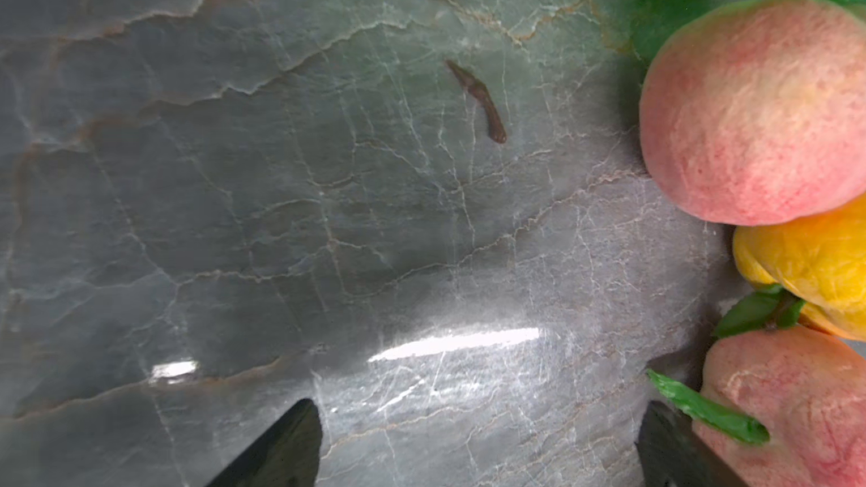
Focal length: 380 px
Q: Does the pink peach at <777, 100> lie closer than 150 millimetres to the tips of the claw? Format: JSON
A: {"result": true}
